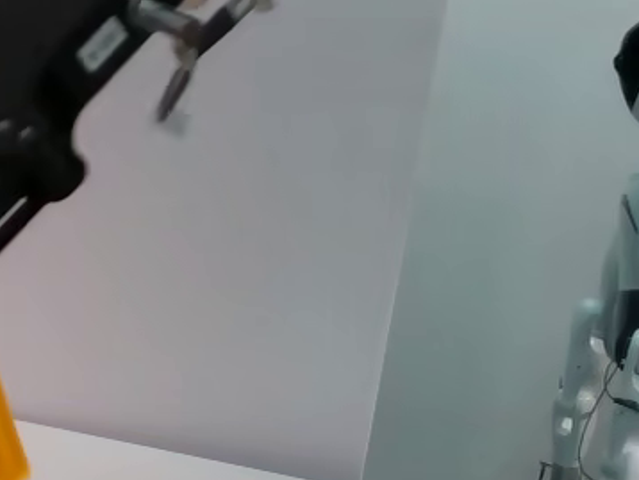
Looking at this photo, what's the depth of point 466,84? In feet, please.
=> about 8.9 feet
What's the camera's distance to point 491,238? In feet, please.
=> about 9.0 feet
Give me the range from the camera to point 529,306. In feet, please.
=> about 9.0 feet
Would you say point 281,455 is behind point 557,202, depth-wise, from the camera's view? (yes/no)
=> no
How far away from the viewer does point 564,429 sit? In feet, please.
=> about 7.8 feet
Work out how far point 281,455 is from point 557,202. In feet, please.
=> about 6.5 feet
